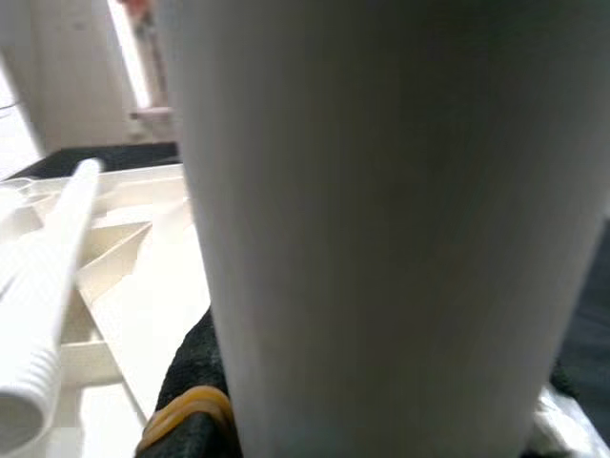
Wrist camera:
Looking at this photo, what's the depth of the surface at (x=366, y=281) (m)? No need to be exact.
0.05 metres
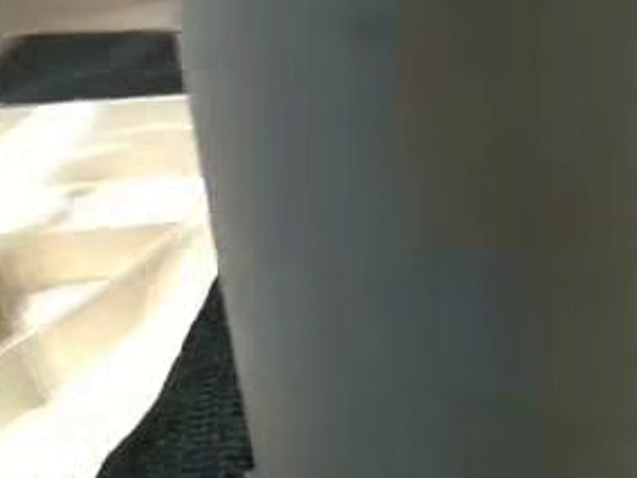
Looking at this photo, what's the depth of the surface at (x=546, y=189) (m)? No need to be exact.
0.05 metres
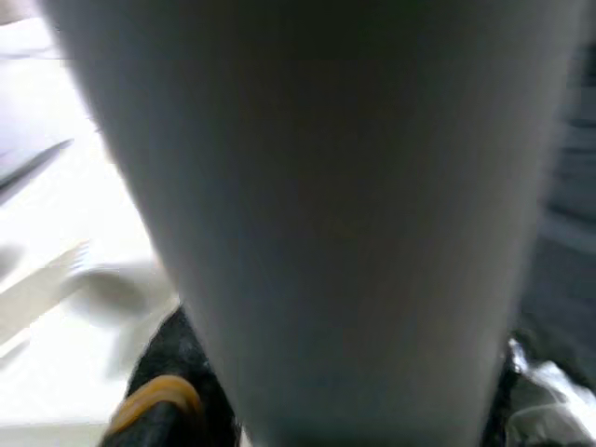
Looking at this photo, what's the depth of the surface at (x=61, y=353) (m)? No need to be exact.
0.23 metres
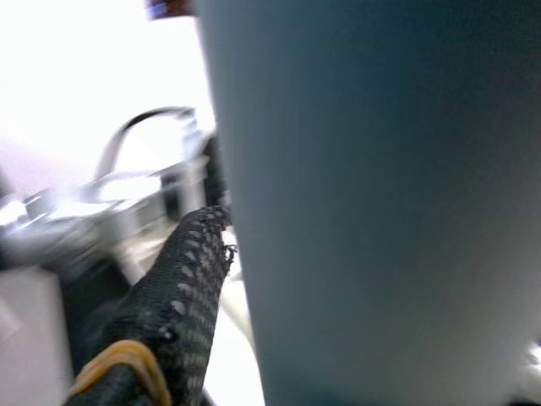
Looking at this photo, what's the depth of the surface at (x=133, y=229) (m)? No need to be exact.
0.25 metres
